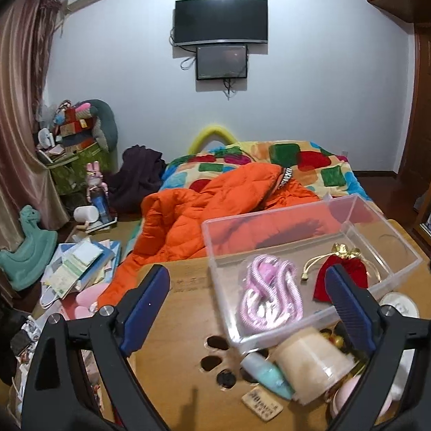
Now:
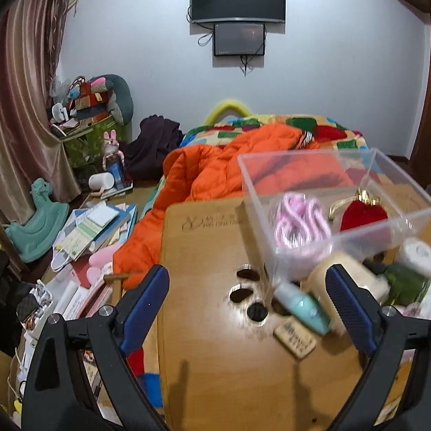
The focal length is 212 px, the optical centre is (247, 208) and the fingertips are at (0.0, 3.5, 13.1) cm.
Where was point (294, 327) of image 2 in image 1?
[260, 396]
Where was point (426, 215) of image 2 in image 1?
[406, 271]
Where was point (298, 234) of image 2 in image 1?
[267, 304]
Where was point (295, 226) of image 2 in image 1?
[263, 295]
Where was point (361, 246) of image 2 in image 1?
[332, 316]
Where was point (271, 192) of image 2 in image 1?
[244, 247]
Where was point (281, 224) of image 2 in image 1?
[248, 296]
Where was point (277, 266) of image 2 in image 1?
[240, 347]
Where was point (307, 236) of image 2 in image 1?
[275, 308]
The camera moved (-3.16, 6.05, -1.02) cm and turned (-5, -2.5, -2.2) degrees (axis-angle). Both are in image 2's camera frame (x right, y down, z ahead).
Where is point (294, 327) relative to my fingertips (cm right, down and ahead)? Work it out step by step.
Same point in image 1: (260, 396)
Lens distortion: too large to triangulate
Depth by eye ≈ 17.3 cm
Right of the camera ≈ 4.4 cm
Down from the camera ≈ 11.2 cm
Offset = (right, down, depth) - fingertips = (4.4, 11.2, 17.3) - (0.0, 3.5, 13.1) = (4.4, 7.7, 4.2) cm
Is that point where the fingertips would close? no
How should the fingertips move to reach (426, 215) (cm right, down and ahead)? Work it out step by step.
Same point in image 1: (406, 271)
Lens distortion: too large to triangulate
Depth by eye ≈ 20.7 cm
Right of the camera ≈ 23.7 cm
Down from the camera ≈ 0.9 cm
Offset = (right, down, depth) - fingertips = (23.7, 0.9, 20.7) - (0.0, 3.5, 13.1) = (23.7, -2.6, 7.6) cm
Is that point where the fingertips would close? no
